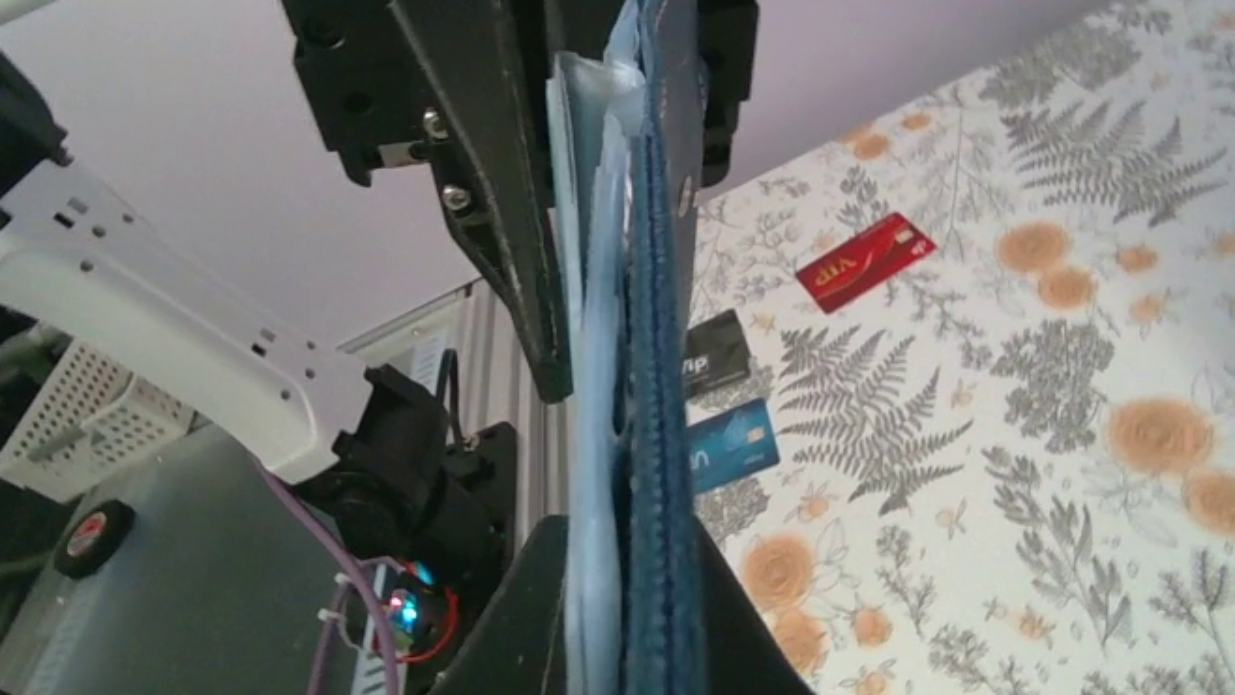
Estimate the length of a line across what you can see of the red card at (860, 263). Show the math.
Actual span ≈ 8.4 cm
Edge pixels: (812, 293), (918, 229)
Span in pixels = √((918 − 812)² + (293 − 229)²) = 124 px
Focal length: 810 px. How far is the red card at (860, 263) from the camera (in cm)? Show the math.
Depth = focal length × actual span ÷ span in pixels = 810 × 8.4 ÷ 124 = 54.9 cm
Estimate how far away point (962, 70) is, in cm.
68.3
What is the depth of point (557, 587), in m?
0.07
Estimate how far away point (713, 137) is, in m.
0.20
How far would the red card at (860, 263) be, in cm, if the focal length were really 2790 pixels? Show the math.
Depth = focal length × actual span ÷ span in pixels = 2790 × 8.4 ÷ 124 = 189.0 cm
